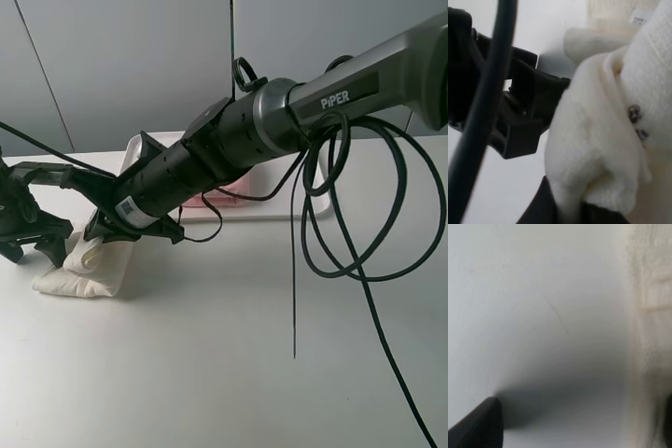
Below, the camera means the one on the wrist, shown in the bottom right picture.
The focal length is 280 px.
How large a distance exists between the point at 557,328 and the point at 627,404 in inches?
1.76

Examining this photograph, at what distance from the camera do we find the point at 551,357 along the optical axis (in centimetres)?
11.0

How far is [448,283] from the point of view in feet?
0.338

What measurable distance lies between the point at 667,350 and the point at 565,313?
4.1cm

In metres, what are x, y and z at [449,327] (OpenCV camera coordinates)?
(-0.041, -0.003, 0.109)

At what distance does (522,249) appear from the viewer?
9.7 centimetres

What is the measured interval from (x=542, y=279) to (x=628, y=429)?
0.239 feet

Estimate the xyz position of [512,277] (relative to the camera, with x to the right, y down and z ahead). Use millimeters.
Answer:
(-17, -21, 101)

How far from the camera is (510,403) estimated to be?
0.120 m

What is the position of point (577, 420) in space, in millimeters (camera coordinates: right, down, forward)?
(7, 36, 120)

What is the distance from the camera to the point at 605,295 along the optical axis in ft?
0.331

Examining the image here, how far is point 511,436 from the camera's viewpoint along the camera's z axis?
0.126 m

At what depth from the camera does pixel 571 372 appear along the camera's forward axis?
0.367ft

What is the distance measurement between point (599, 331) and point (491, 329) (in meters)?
0.040

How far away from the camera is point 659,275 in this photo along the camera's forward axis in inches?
3.95

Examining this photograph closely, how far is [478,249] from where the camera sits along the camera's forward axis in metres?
0.098

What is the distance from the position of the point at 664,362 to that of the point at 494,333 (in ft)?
0.216

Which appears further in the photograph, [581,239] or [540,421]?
[540,421]
